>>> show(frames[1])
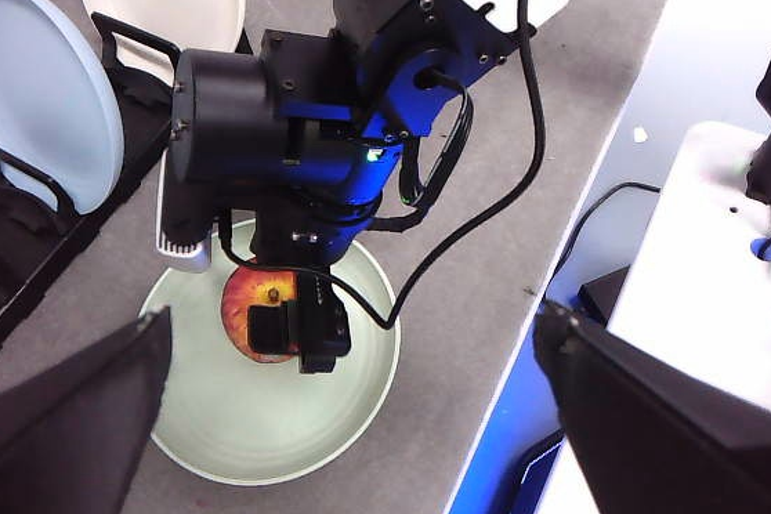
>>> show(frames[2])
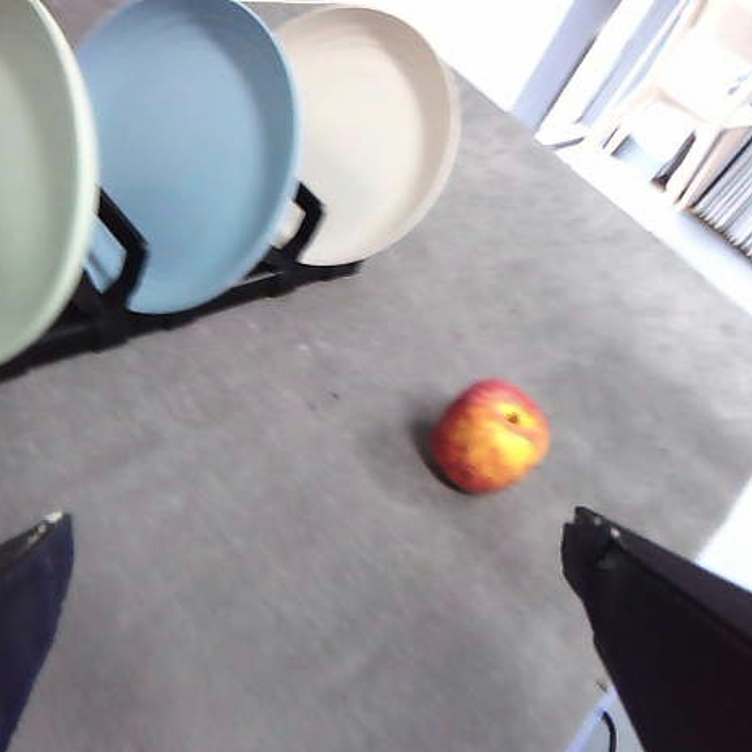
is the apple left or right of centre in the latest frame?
right

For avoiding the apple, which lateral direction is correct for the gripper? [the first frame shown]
right

